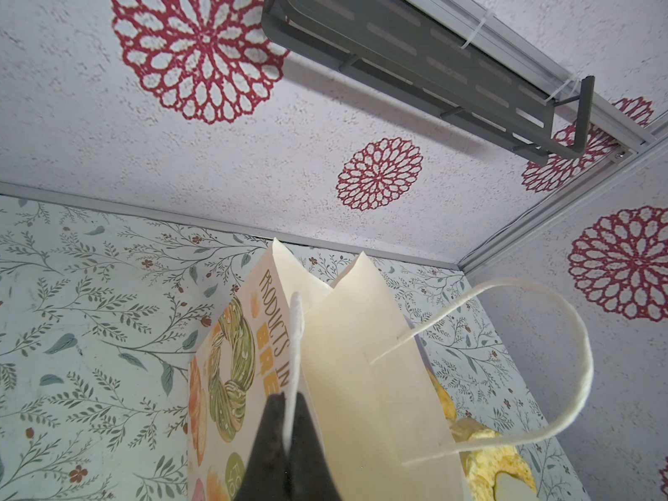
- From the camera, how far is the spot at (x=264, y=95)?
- It's about 39.4 centimetres away.
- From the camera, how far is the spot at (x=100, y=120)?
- It's about 34.5 centimetres away.
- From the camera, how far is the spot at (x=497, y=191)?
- It's about 71.9 centimetres away.
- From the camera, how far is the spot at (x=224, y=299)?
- It's about 43.6 centimetres away.
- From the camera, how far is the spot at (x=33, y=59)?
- It's about 27.5 centimetres away.
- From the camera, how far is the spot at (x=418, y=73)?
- It's about 31.1 centimetres away.
